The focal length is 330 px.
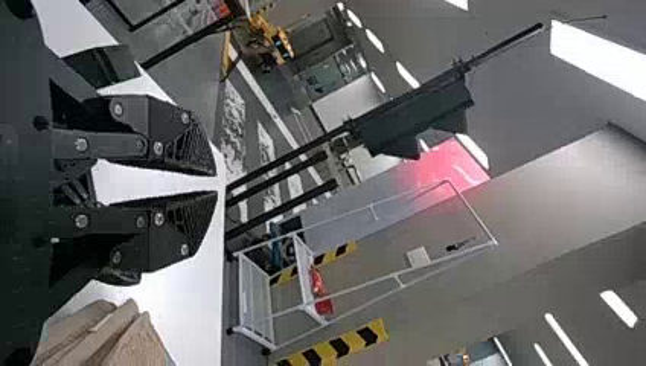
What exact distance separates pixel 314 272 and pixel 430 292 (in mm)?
721

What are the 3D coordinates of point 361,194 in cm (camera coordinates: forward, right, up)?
(279.8, 28.6, -10.8)

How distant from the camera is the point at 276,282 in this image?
248.0cm

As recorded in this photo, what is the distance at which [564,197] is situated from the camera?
199.1cm

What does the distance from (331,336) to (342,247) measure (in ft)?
2.07

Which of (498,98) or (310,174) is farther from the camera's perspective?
(310,174)

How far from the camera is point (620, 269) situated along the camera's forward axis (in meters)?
2.04

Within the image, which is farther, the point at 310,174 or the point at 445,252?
the point at 310,174

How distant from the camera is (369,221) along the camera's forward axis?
2.52 m

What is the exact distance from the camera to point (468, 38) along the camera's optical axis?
13.058 feet

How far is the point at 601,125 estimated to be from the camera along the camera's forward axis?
232.1 centimetres

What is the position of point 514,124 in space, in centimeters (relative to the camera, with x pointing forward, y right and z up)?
(369.6, 209.4, 64.4)

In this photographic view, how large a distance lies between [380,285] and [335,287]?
0.31 m

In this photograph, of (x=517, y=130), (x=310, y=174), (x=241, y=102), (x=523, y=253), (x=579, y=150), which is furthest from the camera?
(x=310, y=174)

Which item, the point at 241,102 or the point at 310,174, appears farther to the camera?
the point at 310,174

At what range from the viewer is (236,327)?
1.89 m

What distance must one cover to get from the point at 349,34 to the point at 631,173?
28.013 feet

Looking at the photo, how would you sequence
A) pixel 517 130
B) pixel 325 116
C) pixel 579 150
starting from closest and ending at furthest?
pixel 579 150
pixel 517 130
pixel 325 116

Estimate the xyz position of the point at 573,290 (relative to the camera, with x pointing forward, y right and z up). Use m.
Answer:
(2.113, 1.584, -0.702)

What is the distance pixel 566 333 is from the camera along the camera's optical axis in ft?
16.06

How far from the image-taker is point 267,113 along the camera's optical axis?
535.4 cm

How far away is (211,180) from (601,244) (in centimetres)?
208.1

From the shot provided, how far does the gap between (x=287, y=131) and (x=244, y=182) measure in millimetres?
4059
